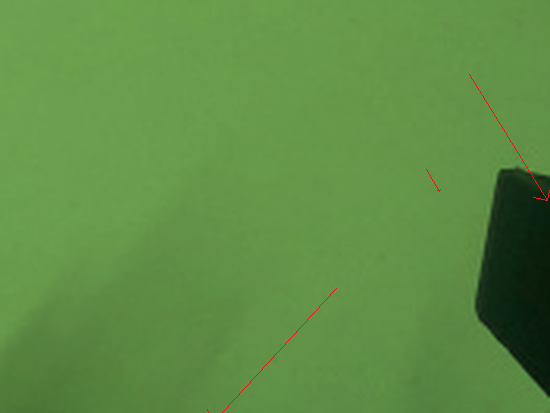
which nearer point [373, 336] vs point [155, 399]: point [155, 399]
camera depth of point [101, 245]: 14.7 centimetres
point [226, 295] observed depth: 15.2 centimetres
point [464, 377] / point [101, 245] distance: 8.7 centimetres
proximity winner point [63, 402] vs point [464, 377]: point [63, 402]
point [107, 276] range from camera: 14.4 centimetres
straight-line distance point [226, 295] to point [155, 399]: 2.9 centimetres
